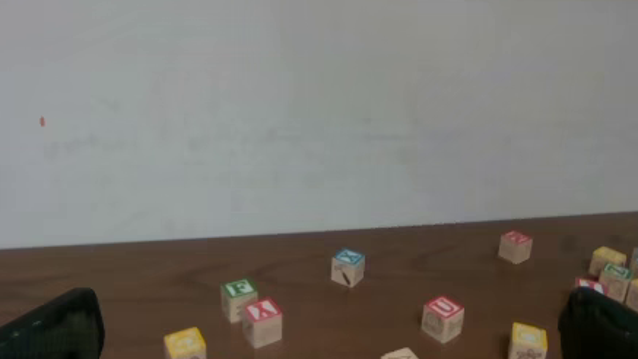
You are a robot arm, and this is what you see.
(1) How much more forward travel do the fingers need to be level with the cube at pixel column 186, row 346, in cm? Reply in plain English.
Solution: Around 22.1 cm forward.
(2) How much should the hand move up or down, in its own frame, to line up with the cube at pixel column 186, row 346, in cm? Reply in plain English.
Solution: The gripper's vertical error to the cube at pixel column 186, row 346, expressed in its own frame, is 26.4 cm down.
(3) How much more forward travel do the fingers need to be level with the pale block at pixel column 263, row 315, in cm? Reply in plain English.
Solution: Around 26.7 cm forward.
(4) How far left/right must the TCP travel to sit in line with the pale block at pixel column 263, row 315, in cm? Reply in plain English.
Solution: Roughly 6.2 cm left for the pale block at pixel column 263, row 315.
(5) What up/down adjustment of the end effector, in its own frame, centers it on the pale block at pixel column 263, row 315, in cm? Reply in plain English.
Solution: The TCP, moving up or down in the gripper's own frame to center on the pale block at pixel column 263, row 315, needs to go 27.3 cm down.
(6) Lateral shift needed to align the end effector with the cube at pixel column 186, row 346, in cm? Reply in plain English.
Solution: Roughly 12.3 cm left for the cube at pixel column 186, row 346.
